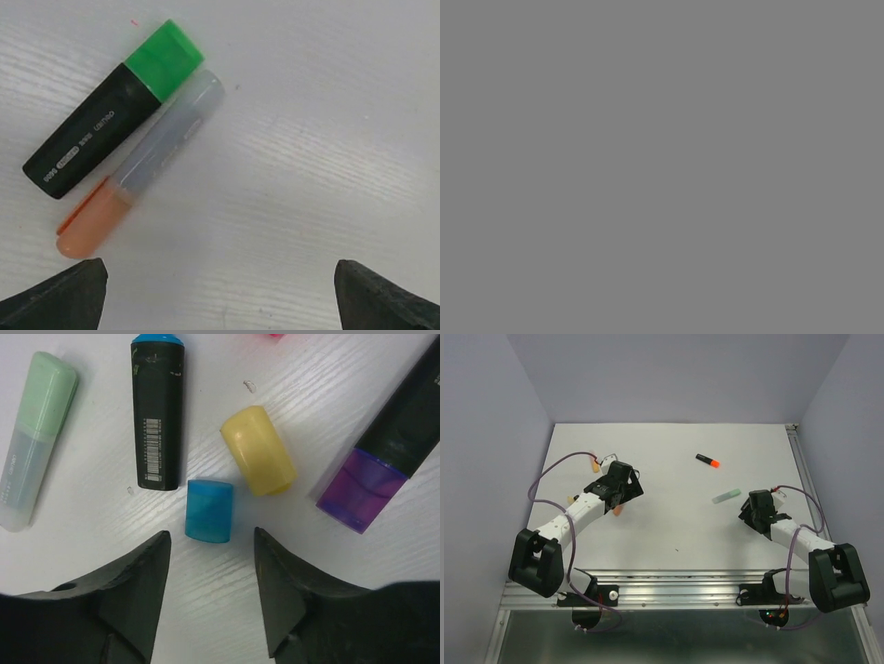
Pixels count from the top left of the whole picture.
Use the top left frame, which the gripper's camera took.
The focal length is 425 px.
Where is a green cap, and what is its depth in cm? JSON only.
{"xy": [165, 54], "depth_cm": 20.5}
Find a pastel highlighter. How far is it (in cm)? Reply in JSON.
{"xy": [143, 166], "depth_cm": 21.1}
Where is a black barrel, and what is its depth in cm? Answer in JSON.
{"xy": [82, 144], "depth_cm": 20.6}
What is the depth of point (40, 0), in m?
0.200
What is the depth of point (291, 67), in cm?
23.4
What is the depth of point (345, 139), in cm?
25.0
